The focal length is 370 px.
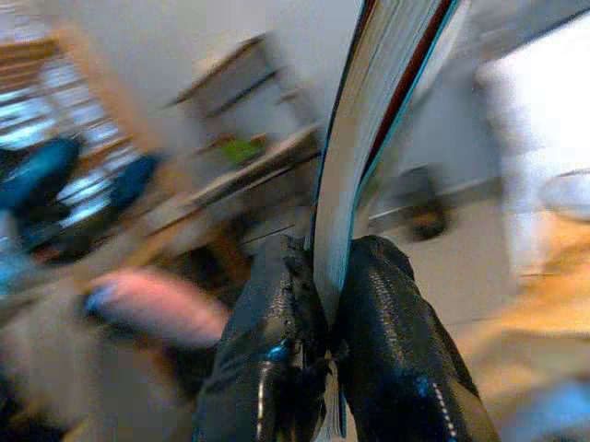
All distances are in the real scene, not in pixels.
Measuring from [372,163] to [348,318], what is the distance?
0.093ft

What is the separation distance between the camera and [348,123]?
0.203ft

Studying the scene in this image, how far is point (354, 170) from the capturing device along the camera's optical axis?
0.212 ft

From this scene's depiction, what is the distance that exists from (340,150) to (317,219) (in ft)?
0.045

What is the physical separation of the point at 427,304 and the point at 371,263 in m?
0.012

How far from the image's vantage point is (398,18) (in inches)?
2.26

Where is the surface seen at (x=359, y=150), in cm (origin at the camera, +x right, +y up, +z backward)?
(1.1, 1.2, -6.3)

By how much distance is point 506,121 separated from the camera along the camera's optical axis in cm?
84.6

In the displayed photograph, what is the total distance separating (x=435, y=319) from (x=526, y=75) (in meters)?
1.038

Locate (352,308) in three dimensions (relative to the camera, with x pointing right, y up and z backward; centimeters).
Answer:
(1.1, -1.6, -6.7)

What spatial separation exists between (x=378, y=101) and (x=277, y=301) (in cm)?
3.7

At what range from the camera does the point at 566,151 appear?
0.538 meters

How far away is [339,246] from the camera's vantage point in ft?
0.230

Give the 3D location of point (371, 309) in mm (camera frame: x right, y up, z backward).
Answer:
(13, -15, -63)

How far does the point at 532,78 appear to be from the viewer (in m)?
0.852

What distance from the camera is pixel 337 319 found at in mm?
72

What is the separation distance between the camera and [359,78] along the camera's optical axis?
0.060 meters
